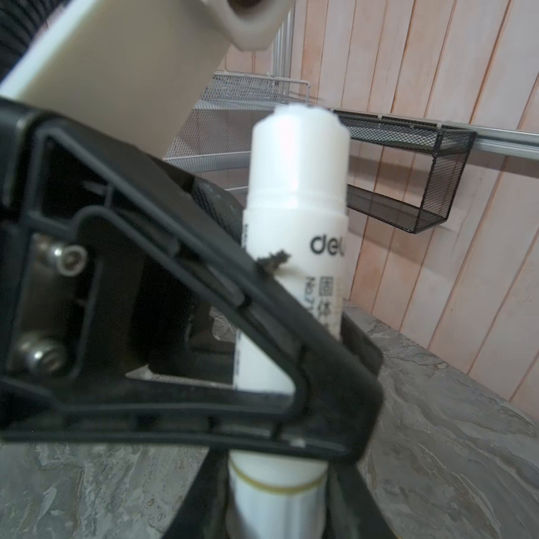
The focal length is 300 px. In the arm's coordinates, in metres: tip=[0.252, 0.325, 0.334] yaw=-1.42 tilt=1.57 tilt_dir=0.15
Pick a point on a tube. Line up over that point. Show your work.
Tube: at (296, 187)
Where the gripper would land: (271, 436)
Error right in the image ≈ 0.002 m
Error up in the image ≈ 0.002 m
Image right, in the arm's axes = (cos(yaw), sin(yaw)) = (cos(-1.42), sin(-1.42)) = (0.150, -0.989)
Image up, in the arm's axes = (-sin(yaw), cos(yaw)) = (0.989, 0.150)
Move = error right × image right + error up × image up = 0.002 × (0.150, -0.989) + 0.002 × (0.989, 0.150) = (0.002, -0.002) m
Goal = tip + move = (0.252, 0.325) + (0.002, -0.002) = (0.254, 0.323) m
Distance to move = √(0.002² + (-0.002)²) = 0.003 m
Lined up before moving (within 0.02 m)? 0.003 < 0.02, so yes
